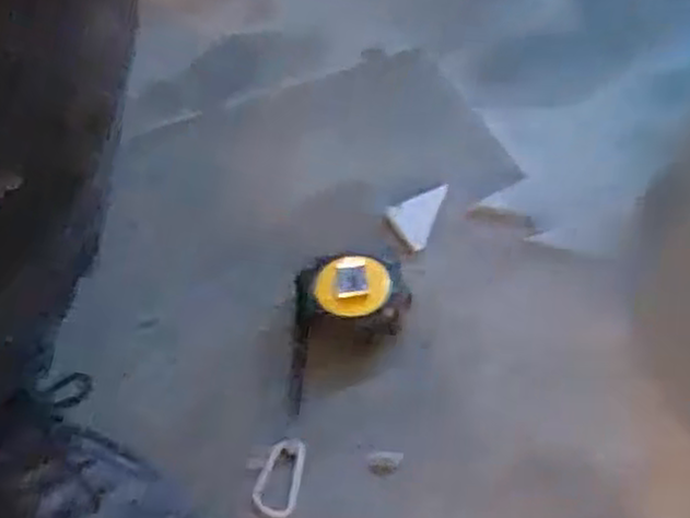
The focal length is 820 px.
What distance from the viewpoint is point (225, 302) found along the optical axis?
67.2 centimetres

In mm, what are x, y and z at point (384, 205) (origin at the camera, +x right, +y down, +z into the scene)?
(35, -47, 713)

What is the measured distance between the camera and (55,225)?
40.8 cm

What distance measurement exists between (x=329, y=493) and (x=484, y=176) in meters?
0.313

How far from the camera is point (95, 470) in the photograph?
505mm

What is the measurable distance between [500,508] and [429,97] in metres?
0.427

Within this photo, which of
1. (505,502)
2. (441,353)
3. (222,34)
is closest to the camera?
(505,502)

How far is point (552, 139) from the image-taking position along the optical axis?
0.751 metres

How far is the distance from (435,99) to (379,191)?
14.8 cm

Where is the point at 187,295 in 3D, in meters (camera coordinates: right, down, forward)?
(-0.126, 0.029, 0.679)

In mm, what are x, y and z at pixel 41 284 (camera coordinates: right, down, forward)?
(-153, 12, 430)

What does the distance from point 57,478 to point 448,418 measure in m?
0.258

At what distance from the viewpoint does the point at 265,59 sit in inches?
34.47

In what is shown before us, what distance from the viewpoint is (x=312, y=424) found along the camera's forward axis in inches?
23.13

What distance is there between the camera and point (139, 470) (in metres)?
0.525

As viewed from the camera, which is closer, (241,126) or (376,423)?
(376,423)

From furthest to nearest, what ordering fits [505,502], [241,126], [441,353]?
1. [241,126]
2. [441,353]
3. [505,502]

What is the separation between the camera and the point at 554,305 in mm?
625

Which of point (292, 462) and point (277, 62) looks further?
point (277, 62)

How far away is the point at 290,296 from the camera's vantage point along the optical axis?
2.169 ft

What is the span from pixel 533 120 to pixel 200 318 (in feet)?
1.196

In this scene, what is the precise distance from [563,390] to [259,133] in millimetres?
386

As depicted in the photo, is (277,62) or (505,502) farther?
(277,62)
